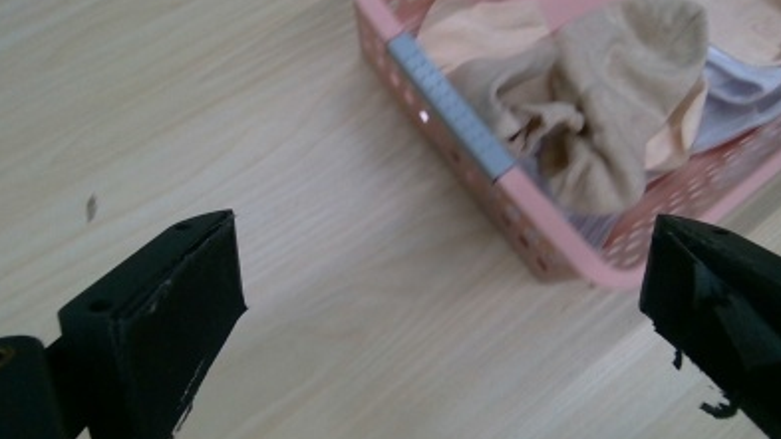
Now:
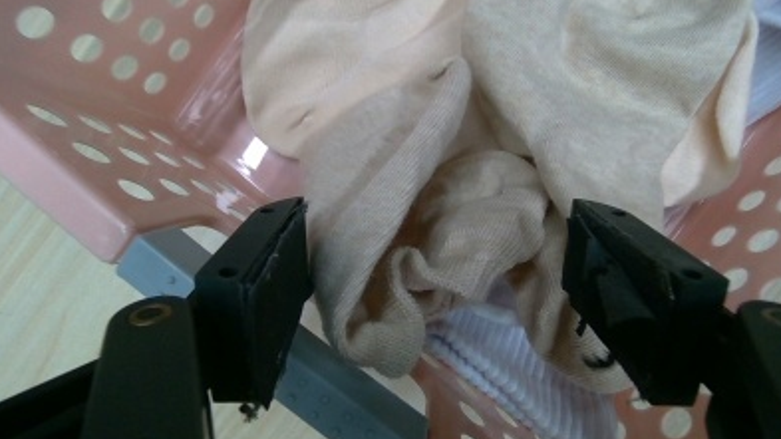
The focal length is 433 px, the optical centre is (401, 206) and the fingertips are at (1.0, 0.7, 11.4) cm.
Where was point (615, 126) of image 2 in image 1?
[626, 104]
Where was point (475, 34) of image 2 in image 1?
[563, 40]
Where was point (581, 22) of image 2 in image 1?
[617, 54]
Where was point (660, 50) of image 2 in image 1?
[656, 74]
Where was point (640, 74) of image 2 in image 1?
[644, 86]
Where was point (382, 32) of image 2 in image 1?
[501, 40]
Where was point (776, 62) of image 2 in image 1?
[719, 121]
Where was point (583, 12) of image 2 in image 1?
[619, 50]
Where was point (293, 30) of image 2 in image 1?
[453, 21]
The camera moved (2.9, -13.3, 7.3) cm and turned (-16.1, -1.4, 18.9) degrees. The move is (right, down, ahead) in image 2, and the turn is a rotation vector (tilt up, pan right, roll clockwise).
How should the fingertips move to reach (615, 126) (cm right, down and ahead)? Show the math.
In image 1: (626, 104)
Lens distortion: small
Without the rotation = (626, 104) rotated by (16.1, 1.4, -18.9) degrees = (599, -123)
Shift in y = -123 - 126 = -249 px
Pixels from centre = -123 - 206 = -329 px
Depth = (focal length * move down - pixels from centre * move ahead) / shift = (433 * (-13.3) - (-329) * 7.3) / (-249) = (-5758.9 - (-2401.7)) / (-249) = -3357.2 / (-249) = 13.5 cm
Right of the camera = (x - centre x) * depth / focal length = (615 - 401) * 13.5 / 433 = 6.7 cm
Down from the camera = (y - centre y) * depth / focal length = (126 - 206) * 13.5 / 433 = -2.5 cm
Offset = (right, down, depth) - fingertips = (6.7, -2.5, 13.5) - (1.0, 0.7, 11.4) = (5.7, -3.2, 2.1) cm
Between the fingers? no
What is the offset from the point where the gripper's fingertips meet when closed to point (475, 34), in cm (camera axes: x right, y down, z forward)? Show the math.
In image 1: (563, 40)
Lens distortion: small
Without the rotation = (563, 40) rotated by (16.1, 1.4, -18.9) degrees = (509, -180)
Shift in y = -180 - 34 = -214 px
Pixels from centre = -180 - 206 = -386 px
Depth = (focal length * move down - pixels from centre * move ahead) / shift = (433 * (-13.3) - (-386) * 7.3) / (-214) = (-5758.9 - (-2817.8)) / (-214) = -2941.1 / (-214) = 13.7 cm
Right of the camera = (x - centre x) * depth / focal length = (475 - 401) * 13.7 / 433 = 2.3 cm
Down from the camera = (y - centre y) * depth / focal length = (34 - 206) * 13.7 / 433 = -5.4 cm
Offset = (right, down, depth) - fingertips = (2.3, -5.4, 13.7) - (1.0, 0.7, 11.4) = (1.3, -6.1, 2.3) cm
Between the fingers? no
